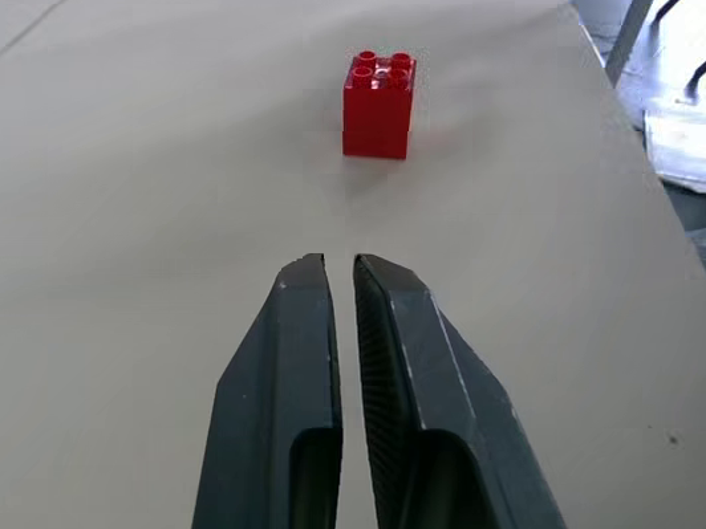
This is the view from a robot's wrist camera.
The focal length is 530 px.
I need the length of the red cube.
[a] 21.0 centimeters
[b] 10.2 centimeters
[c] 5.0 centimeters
[c] 5.0 centimeters
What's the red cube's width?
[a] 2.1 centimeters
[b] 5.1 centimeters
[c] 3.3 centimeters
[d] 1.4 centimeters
[c] 3.3 centimeters
